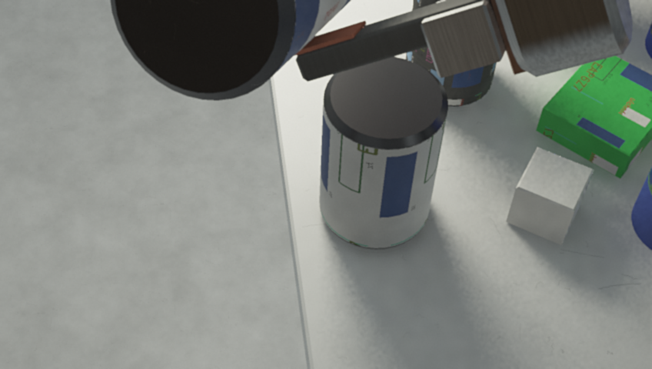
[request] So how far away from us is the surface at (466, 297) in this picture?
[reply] 62.8 centimeters
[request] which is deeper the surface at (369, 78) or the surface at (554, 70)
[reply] the surface at (369, 78)
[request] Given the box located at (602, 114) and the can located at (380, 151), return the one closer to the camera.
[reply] the can
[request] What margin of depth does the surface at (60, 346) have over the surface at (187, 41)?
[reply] 103.8 centimeters
